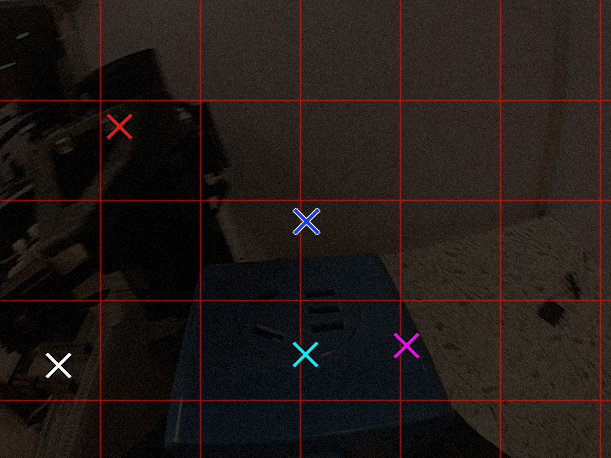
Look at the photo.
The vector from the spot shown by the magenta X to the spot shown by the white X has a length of 35.0 in.
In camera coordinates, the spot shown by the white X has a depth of 23.5 in.
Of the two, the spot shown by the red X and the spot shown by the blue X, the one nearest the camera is the spot shown by the red X.
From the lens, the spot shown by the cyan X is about 2.6 in away.
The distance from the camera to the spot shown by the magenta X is 2.7 in.
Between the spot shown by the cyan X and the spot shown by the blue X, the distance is 27.0 in.
